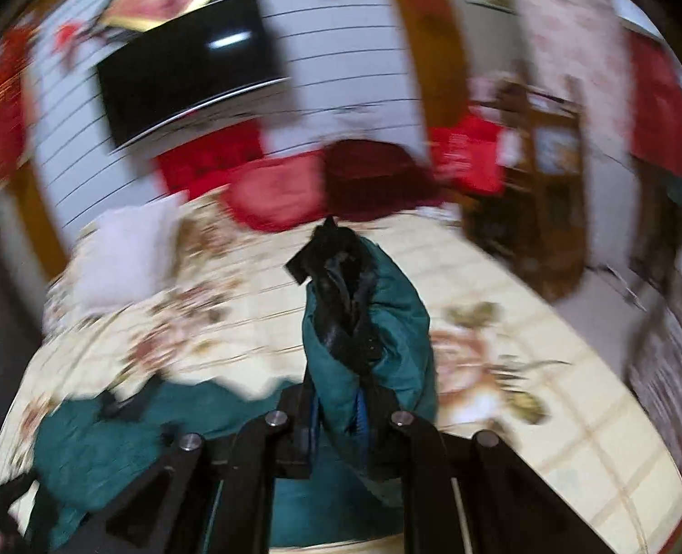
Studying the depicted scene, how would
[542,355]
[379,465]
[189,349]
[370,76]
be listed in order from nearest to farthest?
[379,465] < [542,355] < [189,349] < [370,76]

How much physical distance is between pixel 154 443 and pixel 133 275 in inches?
25.04

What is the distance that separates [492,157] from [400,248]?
550mm

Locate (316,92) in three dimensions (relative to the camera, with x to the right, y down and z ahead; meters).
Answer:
(-0.086, -0.710, 0.899)

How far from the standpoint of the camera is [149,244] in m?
0.71

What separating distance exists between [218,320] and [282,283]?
0.505 feet

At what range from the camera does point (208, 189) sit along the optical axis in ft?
3.28

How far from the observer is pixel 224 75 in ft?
2.37

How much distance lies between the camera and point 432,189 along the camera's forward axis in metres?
0.93

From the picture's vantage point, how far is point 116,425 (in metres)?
0.25

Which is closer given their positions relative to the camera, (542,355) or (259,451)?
(259,451)

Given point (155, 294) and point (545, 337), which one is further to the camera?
point (155, 294)

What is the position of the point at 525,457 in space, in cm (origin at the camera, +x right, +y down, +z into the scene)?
(18.6, 17.5, 18.8)

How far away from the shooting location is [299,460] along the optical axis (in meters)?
0.06

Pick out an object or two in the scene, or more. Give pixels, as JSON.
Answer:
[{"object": "sleeve", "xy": [368, 313]}]

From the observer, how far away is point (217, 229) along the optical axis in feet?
3.08

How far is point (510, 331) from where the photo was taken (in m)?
0.33

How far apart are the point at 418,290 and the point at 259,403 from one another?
1.002 feet
